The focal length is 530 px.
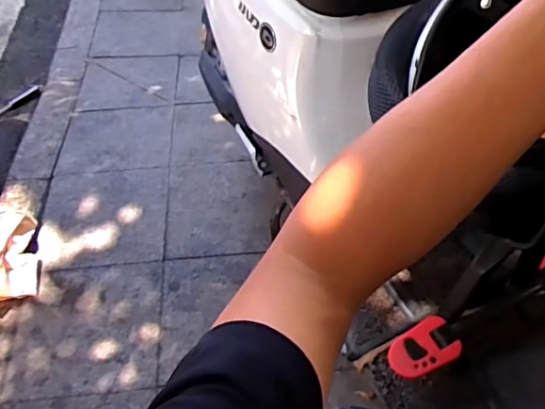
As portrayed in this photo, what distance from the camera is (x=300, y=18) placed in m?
0.699

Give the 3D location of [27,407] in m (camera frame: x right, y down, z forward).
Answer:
(-0.451, 0.375, 0.976)

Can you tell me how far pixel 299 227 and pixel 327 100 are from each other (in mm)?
466

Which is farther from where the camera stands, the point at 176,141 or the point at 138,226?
the point at 176,141

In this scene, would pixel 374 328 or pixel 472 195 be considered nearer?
pixel 472 195

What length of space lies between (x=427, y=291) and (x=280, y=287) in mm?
524

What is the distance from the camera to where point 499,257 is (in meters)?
0.595

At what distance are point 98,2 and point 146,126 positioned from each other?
0.736 metres

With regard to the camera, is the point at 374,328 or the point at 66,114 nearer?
the point at 374,328

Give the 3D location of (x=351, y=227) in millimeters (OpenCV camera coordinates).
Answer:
(46, 14, 307)

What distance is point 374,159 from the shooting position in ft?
0.992

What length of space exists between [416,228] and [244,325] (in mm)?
115

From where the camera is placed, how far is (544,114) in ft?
0.860

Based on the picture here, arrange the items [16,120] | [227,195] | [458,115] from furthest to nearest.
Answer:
1. [16,120]
2. [227,195]
3. [458,115]

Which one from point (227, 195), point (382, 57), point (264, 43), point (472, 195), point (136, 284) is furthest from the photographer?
point (227, 195)

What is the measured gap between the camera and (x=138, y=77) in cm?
167.8

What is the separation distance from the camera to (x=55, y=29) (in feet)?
6.080

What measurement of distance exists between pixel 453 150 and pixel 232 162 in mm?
1129

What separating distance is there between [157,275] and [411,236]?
0.919 m

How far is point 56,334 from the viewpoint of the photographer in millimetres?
1065

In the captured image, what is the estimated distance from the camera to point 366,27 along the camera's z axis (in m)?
0.686

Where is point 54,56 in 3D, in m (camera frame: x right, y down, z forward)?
(-0.701, -0.474, 1.778)

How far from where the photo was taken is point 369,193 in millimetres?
303
